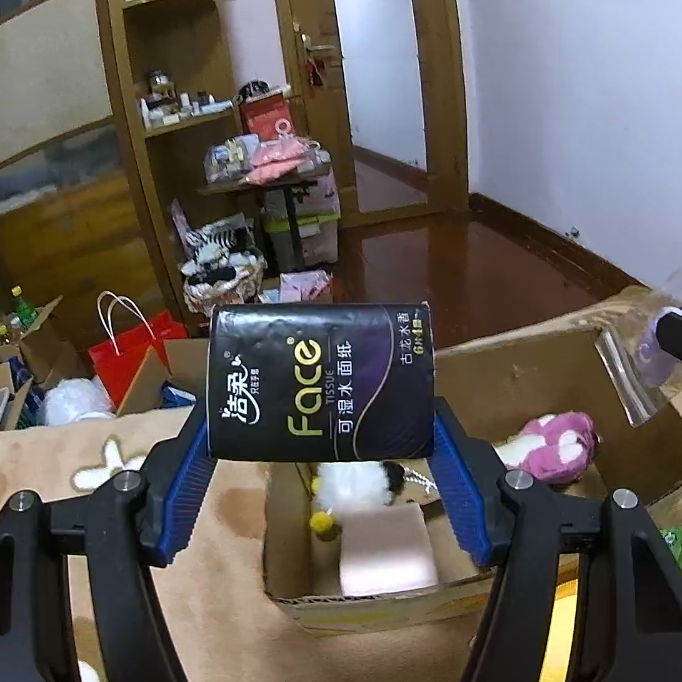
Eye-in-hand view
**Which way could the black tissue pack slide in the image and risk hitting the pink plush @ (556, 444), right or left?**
right

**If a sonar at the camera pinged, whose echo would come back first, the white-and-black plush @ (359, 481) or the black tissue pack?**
the black tissue pack

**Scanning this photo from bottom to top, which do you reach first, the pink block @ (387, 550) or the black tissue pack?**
the pink block

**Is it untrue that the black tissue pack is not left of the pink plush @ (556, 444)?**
yes

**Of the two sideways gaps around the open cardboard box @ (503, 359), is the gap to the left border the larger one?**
yes

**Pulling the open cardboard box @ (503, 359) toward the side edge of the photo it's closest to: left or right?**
right

